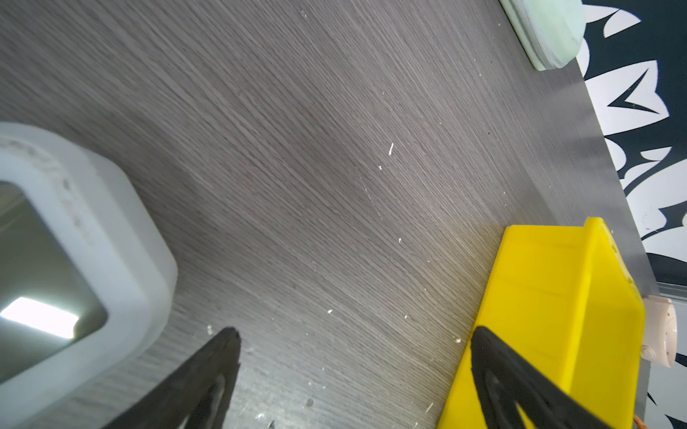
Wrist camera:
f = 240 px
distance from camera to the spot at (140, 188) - 4.4 inches.
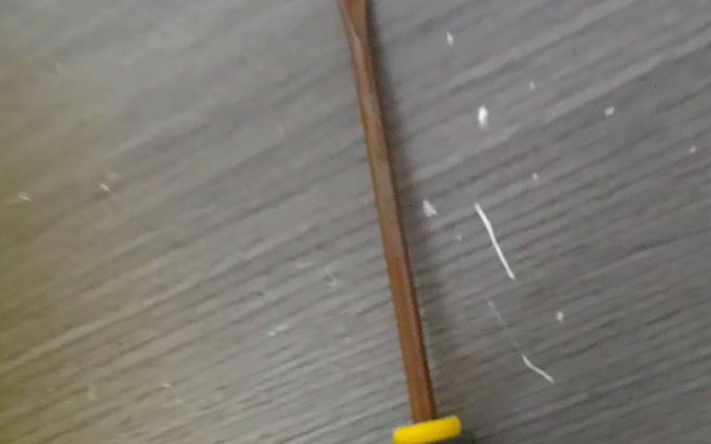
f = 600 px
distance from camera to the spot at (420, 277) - 5.0 inches.
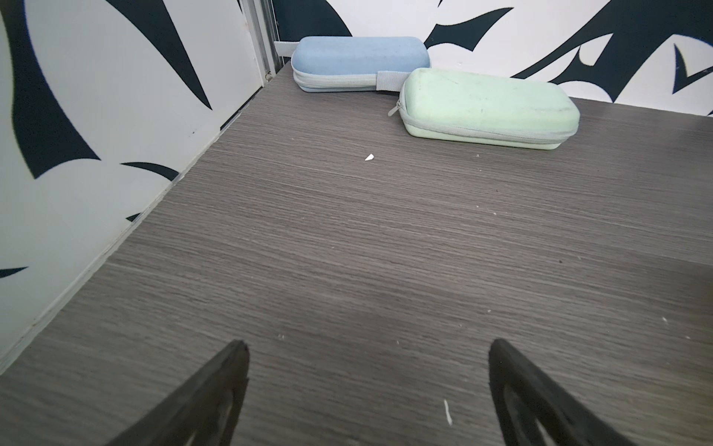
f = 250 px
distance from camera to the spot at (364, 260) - 7.3 inches.
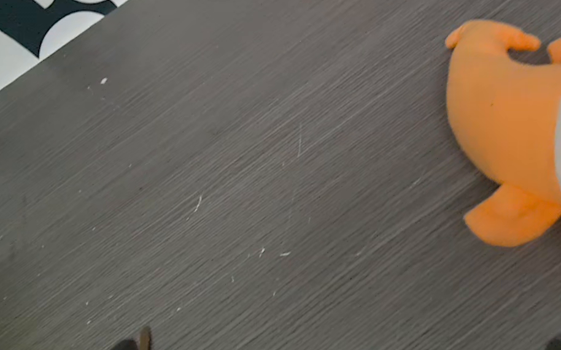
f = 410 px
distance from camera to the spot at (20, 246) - 17.2 inches.
